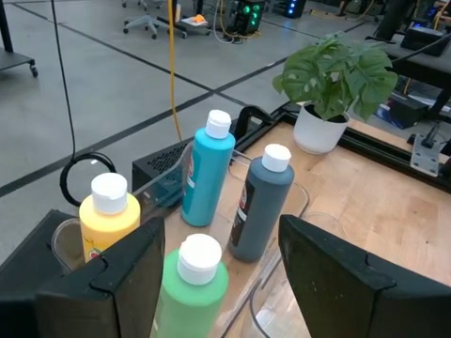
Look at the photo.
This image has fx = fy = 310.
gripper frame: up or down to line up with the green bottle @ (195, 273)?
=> Down
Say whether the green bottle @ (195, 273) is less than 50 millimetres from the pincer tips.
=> No
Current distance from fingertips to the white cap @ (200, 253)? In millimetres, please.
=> 95 millimetres
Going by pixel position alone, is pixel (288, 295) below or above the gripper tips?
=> Below
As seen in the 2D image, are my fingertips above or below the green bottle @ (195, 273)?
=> Above
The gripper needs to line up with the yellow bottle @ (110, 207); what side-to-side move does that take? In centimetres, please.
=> Left 7.4 centimetres
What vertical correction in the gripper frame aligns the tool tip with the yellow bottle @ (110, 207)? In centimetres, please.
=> Down 5.2 centimetres
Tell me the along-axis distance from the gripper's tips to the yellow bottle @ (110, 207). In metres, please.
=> 0.116 metres
